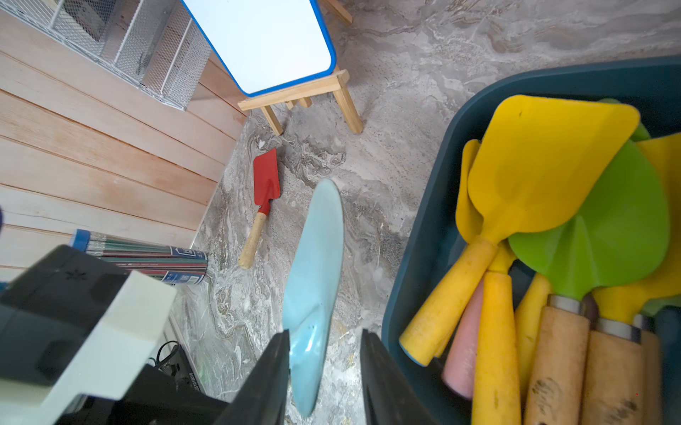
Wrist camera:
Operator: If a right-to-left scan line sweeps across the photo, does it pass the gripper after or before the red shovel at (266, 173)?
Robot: before
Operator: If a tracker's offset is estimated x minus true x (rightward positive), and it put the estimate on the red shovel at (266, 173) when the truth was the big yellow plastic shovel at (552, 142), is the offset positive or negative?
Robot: negative
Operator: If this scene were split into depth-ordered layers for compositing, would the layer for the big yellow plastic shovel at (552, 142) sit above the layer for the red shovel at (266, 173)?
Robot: yes
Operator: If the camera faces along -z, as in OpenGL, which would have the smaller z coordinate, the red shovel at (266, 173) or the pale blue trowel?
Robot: the red shovel
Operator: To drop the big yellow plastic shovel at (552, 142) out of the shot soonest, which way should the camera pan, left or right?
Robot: left
